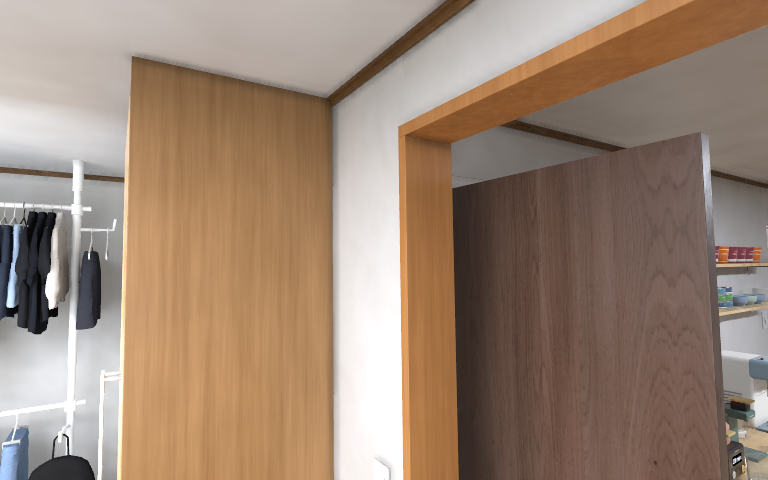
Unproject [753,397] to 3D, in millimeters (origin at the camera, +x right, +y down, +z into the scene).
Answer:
(1920, 818, 2208)

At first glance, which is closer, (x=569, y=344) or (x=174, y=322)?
(x=569, y=344)

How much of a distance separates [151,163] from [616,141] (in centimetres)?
193.1

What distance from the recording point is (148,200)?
113.4cm

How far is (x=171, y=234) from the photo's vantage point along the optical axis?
1.16 meters

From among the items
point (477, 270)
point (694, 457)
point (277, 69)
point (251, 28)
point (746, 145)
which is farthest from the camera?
point (746, 145)

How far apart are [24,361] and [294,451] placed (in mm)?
2012

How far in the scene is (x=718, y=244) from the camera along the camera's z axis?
2.66 metres

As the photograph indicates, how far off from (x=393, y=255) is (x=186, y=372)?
65.1cm

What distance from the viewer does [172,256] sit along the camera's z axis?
115.7 cm

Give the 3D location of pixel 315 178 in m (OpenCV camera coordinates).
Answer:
(-0.225, -0.202, 1.395)

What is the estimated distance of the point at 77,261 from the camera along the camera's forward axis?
2.19 metres

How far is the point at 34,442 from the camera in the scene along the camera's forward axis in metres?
2.36

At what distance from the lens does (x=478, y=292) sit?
4.352ft

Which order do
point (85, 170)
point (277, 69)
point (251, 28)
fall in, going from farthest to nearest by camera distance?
1. point (85, 170)
2. point (277, 69)
3. point (251, 28)

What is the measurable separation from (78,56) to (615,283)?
1.48 metres

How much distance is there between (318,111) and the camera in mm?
1415

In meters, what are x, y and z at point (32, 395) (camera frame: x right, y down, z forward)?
(-1.955, 0.865, 2.363)

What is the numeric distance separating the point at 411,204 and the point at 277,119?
1.906ft

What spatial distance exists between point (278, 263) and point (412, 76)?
67.3 cm

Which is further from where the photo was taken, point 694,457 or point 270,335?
point 270,335

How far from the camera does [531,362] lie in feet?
3.81

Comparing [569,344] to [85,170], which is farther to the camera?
[85,170]
